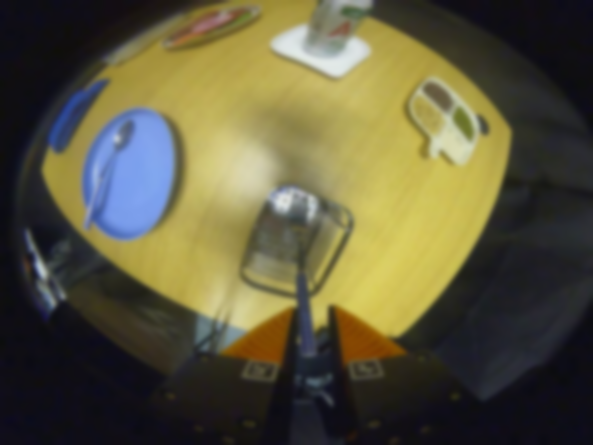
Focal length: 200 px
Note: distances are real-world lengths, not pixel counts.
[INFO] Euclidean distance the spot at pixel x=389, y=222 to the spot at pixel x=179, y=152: 314 millimeters
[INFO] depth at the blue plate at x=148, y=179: 222 millimeters
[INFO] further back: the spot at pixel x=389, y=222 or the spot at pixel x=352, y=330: The spot at pixel x=389, y=222
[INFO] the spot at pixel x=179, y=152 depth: 223 millimeters
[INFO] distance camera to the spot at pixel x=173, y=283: 263 millimeters
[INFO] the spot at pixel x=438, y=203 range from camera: 269 millimeters
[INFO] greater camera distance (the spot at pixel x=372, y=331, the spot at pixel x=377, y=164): The spot at pixel x=377, y=164
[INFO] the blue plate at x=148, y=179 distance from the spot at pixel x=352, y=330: 305 millimeters
